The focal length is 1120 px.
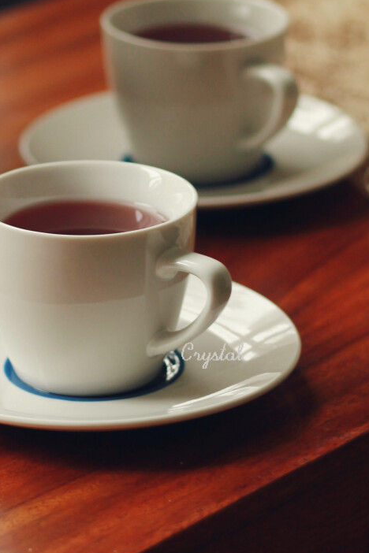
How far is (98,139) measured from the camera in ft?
2.28

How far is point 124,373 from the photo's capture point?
453mm

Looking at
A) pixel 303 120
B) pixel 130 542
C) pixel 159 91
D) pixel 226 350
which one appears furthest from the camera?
pixel 303 120

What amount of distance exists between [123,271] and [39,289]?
0.03m

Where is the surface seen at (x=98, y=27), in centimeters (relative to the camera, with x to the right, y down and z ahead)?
(-7, -21, 95)

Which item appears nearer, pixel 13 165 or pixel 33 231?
pixel 33 231

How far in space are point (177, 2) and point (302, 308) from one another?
9.0 inches

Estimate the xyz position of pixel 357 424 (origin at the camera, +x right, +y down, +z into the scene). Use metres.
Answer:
(0.07, 0.06, 0.48)

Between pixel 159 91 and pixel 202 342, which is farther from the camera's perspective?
pixel 159 91

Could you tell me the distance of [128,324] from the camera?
44 cm

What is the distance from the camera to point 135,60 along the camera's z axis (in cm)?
62

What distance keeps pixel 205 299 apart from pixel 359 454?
96 mm

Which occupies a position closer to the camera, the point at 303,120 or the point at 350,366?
the point at 350,366

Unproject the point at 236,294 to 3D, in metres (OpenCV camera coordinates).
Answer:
(0.02, 0.01, 0.53)

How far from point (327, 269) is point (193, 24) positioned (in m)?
0.19

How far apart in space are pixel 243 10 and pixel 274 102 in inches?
3.6

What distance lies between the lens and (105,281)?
1.40ft

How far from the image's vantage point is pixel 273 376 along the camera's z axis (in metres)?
0.45

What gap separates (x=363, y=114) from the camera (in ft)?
2.55

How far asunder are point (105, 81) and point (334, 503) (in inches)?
17.6

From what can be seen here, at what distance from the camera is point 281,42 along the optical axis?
63cm

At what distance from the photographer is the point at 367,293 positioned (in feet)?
1.91

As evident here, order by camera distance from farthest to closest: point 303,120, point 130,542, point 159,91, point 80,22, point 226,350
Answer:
point 80,22 → point 303,120 → point 159,91 → point 226,350 → point 130,542
